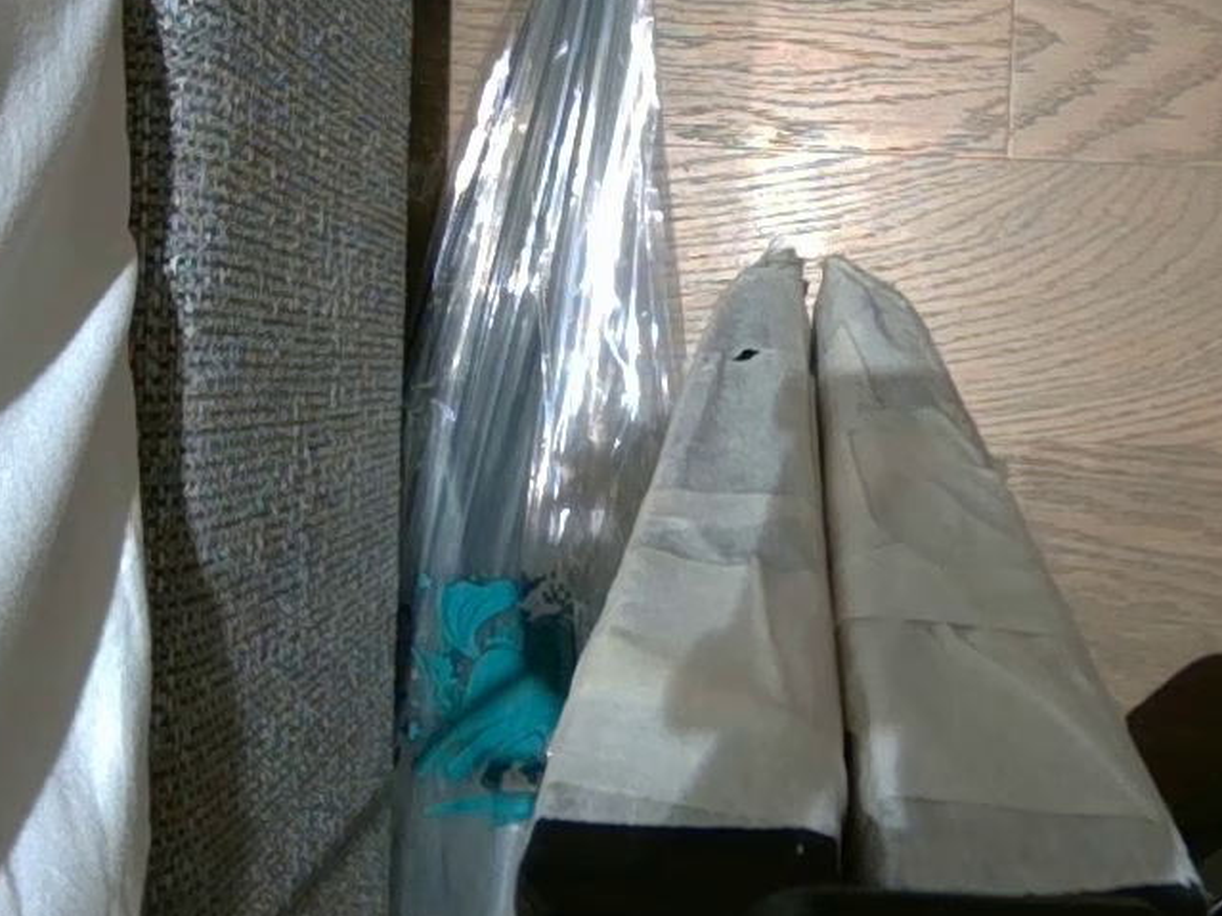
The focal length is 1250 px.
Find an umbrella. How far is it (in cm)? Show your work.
Pixel: (545, 375)
Opposite edges: (427, 306), (671, 318)
Size in pixels = √((671 - 427)² + (318 - 306)²) = 244 px
Physical size ≈ 10.9 cm
Depth = focal length · physical size / size in pixels = 1250 · 10.9 / 244 = 55.8 cm
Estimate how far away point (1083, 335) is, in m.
0.591
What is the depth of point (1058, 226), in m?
0.590
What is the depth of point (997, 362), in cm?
59.2
